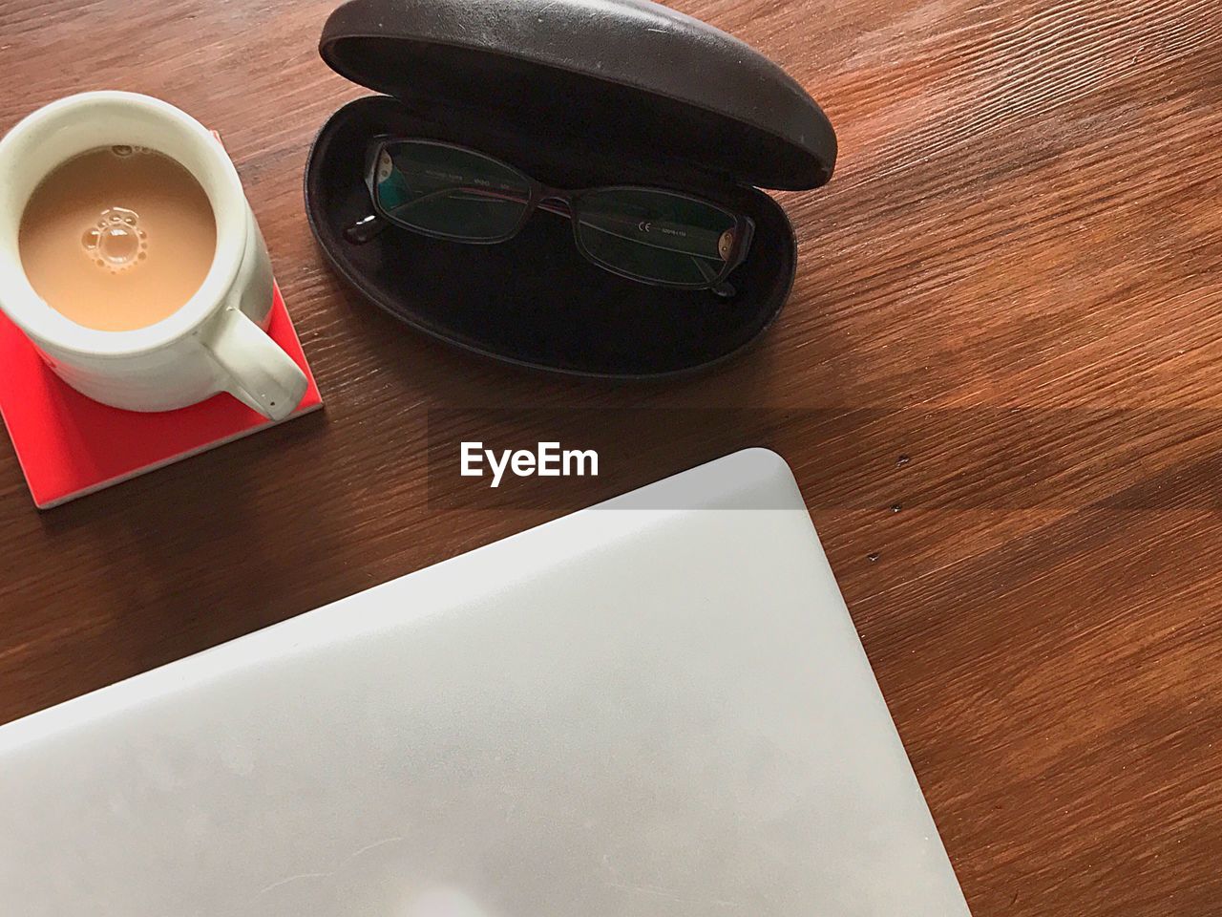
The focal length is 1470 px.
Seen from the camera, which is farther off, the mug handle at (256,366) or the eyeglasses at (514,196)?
The eyeglasses
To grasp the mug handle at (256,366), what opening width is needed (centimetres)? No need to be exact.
2 centimetres
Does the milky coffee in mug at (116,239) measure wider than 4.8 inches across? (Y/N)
N
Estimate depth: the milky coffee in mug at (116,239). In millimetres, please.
476 millimetres
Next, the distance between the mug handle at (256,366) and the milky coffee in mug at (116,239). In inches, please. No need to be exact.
3 inches
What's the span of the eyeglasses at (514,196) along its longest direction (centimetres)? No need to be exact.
14 centimetres
